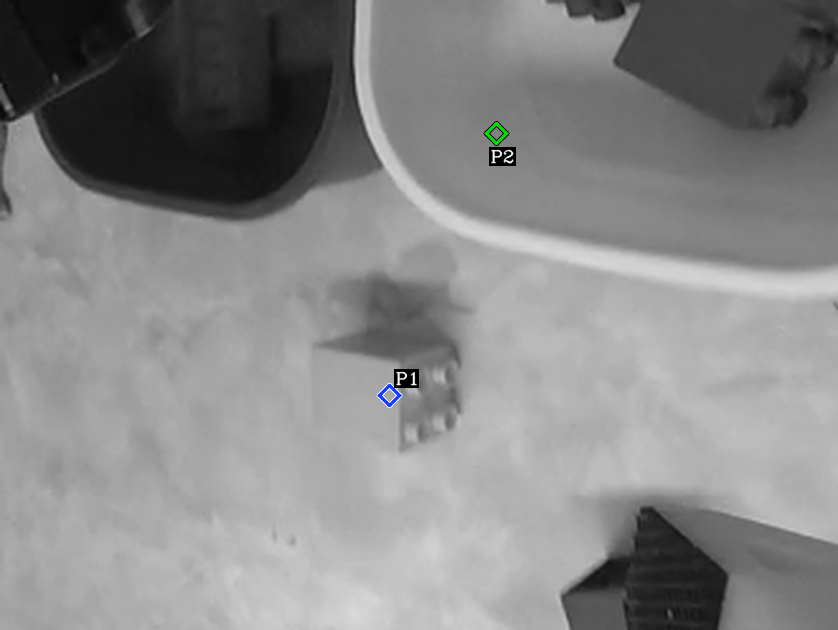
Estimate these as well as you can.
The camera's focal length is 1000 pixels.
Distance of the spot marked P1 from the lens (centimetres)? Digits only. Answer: 32.7
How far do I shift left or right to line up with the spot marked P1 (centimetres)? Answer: right by 3.1
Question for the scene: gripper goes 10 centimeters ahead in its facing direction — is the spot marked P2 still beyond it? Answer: yes
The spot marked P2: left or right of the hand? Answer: right
